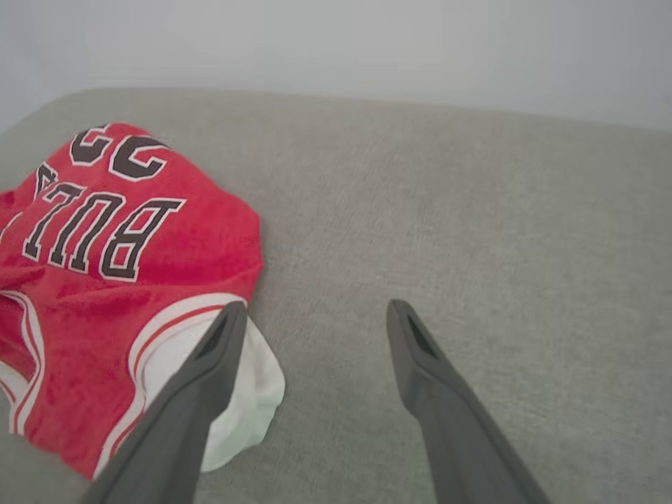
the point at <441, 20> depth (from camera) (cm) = 43.3
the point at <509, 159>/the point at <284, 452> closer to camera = point at <284, 452>
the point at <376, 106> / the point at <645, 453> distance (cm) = 34.0
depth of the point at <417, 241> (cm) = 24.9
